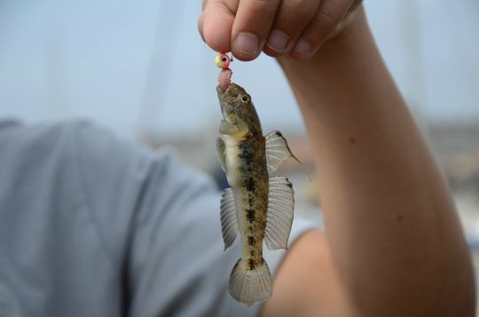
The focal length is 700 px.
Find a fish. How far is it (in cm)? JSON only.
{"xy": [252, 193], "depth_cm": 28.7}
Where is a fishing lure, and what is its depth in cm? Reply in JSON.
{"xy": [225, 70], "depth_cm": 28.9}
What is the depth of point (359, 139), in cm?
34.1
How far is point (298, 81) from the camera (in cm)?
33.7
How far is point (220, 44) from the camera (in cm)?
27.5
